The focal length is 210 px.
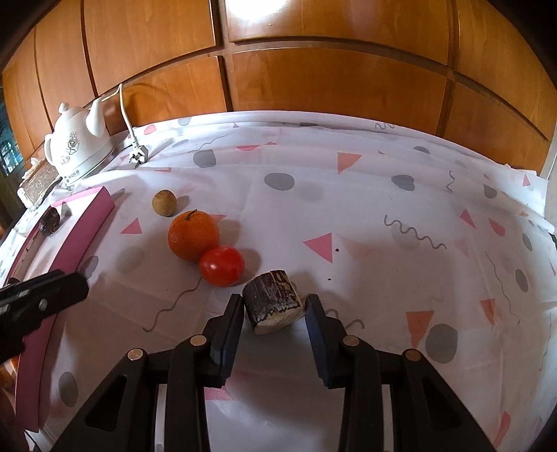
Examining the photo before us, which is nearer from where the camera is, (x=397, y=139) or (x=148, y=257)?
(x=148, y=257)

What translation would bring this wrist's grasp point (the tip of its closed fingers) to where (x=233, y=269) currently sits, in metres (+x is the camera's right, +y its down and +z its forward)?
(-0.027, -0.019, 0.006)

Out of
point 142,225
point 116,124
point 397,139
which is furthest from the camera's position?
point 116,124

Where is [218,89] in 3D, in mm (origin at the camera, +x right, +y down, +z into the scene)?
(-99, -276, 305)

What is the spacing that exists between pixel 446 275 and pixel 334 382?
142 millimetres

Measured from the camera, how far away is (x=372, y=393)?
0.05m

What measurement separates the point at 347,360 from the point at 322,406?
1.94 inches

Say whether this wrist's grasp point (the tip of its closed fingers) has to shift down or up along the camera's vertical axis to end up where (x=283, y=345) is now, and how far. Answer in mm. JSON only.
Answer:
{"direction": "down", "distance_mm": 24}

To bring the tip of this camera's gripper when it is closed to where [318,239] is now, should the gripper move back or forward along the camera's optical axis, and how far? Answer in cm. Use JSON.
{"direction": "forward", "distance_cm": 3.8}

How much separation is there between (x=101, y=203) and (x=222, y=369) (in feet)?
0.79

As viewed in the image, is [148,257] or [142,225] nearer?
[148,257]

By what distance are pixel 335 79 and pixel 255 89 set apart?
5.34 inches

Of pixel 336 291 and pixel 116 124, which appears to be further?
pixel 116 124

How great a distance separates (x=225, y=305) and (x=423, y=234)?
17.9cm

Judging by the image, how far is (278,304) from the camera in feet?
0.35

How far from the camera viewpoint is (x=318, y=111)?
30.8cm

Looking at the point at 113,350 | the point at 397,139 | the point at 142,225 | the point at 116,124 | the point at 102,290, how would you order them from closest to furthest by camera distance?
the point at 113,350, the point at 102,290, the point at 142,225, the point at 397,139, the point at 116,124

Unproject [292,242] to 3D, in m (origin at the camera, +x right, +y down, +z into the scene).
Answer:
(0.015, 0.000, 0.167)

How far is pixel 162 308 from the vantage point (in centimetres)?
13.1

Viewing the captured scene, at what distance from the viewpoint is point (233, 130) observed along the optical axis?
309 mm

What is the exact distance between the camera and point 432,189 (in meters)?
0.20

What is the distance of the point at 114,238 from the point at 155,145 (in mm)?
255

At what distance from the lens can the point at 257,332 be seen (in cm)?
11.4

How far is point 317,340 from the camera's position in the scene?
8.5 centimetres

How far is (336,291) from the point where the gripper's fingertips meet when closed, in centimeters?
4.1

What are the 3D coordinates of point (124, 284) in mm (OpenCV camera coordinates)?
(-122, 34, 142)

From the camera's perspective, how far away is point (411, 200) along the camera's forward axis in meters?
0.19
